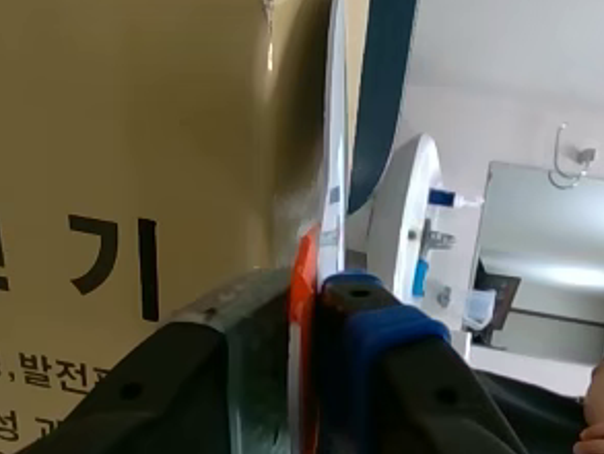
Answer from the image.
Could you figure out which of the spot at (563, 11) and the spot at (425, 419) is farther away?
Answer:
The spot at (563, 11)
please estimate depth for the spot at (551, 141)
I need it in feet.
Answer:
8.7 ft
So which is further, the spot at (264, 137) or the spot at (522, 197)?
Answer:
The spot at (522, 197)
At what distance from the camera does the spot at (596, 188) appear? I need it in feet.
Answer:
8.7 ft
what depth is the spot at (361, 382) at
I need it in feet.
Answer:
0.3 ft
